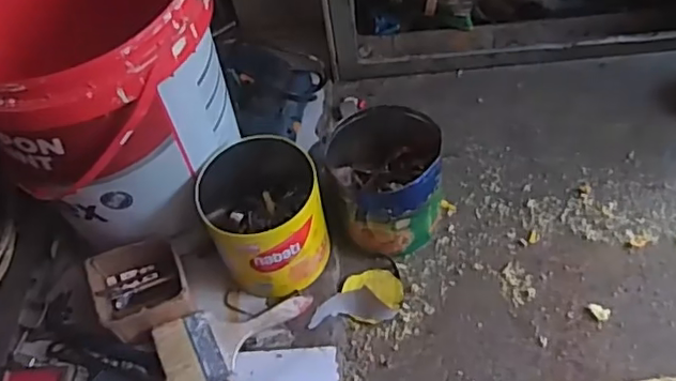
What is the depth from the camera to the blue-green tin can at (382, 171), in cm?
85.6
